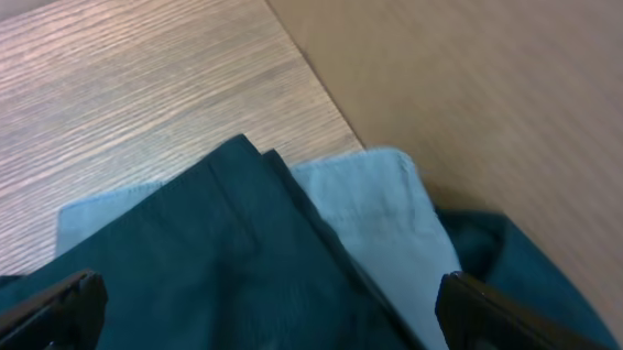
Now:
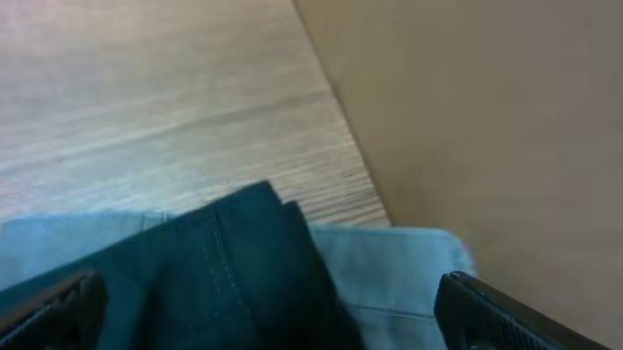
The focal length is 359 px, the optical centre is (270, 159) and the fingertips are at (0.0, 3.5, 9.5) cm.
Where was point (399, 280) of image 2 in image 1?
[361, 191]
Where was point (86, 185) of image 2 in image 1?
[115, 175]
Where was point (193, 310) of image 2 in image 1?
[209, 240]
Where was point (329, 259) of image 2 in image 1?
[308, 188]
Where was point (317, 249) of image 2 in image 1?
[298, 184]
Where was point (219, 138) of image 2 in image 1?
[213, 116]
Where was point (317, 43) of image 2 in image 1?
[282, 18]
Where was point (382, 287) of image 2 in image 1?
[350, 200]
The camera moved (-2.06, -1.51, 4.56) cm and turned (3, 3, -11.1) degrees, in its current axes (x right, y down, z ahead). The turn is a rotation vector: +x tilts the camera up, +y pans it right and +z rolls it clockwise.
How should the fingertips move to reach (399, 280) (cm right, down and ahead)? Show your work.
Same point in image 1: (361, 191)
Lens distortion: small
With the camera's turn undone = (361, 191) rotated by (-3, -3, 11.1) degrees = (332, 225)
Shift in x = 332 - 399 = -67 px
Pixels from centre = 332 - 270 = 62 px
Depth = (focal length * move right - pixels from centre * move ahead) / shift = (359 * (-2.06) - 62 * 4.56) / (-67) = (-739.54 - 282.72) / (-67) = -1022.26 / (-67) = 15.3 cm
Right of the camera = (x - centre x) * depth / focal length = (399 - 270) * 15.3 / 359 = 5.5 cm
Down from the camera = (y - centre y) * depth / focal length = (280 - 159) * 15.3 / 359 = 5.2 cm
Offset = (right, down, depth) - fingertips = (5.5, 5.2, 15.3) - (0.0, 3.5, 9.5) = (5.5, 1.7, 5.8) cm
Between the fingers? no
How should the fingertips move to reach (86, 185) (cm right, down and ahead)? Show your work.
Same point in image 1: (115, 175)
Lens distortion: small
With the camera's turn undone = (115, 175) rotated by (-3, -3, 11.1) degrees = (90, 162)
Shift in y = 162 - 185 = -23 px
Pixels from centre = 162 - 159 = 3 px
Depth = (focal length * move down - pixels from centre * move ahead) / shift = (359 * (-1.51) - 3 * 4.56) / (-23) = (-542.09 - 13.68) / (-23) = -555.77 / (-23) = 24.2 cm
Right of the camera ~ -12.6 cm
Down from the camera ~ 1.8 cm
Offset = (right, down, depth) - fingertips = (-12.6, 1.8, 24.2) - (0.0, 3.5, 9.5) = (-12.6, -1.7, 14.7) cm
Between the fingers? no
